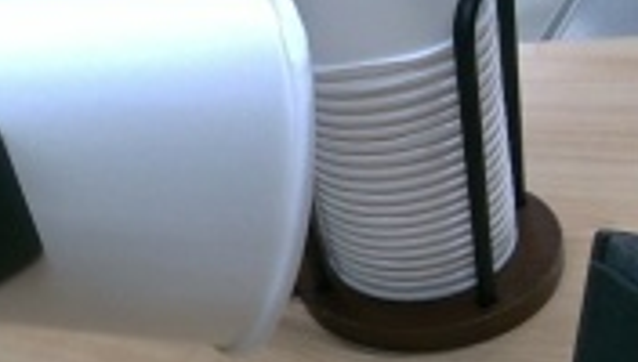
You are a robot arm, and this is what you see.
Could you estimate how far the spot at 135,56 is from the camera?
The depth is 0.13 m.
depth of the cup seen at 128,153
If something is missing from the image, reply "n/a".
It's roughly 0.12 m from the lens.
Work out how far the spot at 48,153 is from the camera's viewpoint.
Roughly 0.12 m.
